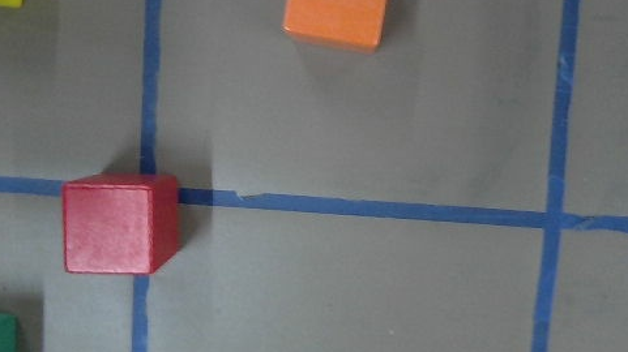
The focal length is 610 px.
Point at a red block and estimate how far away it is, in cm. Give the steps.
Location: (120, 215)
Edges: (63, 224), (178, 224)
Apparent span = 178 − 63 = 115 px
True span ≈ 6.4 cm
Depth = focal length × true span ÷ apparent span = 610 × 6.4 ÷ 115 = 33.9 cm
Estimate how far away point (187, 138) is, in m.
0.36
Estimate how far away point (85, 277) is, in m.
0.37
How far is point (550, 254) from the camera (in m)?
0.36
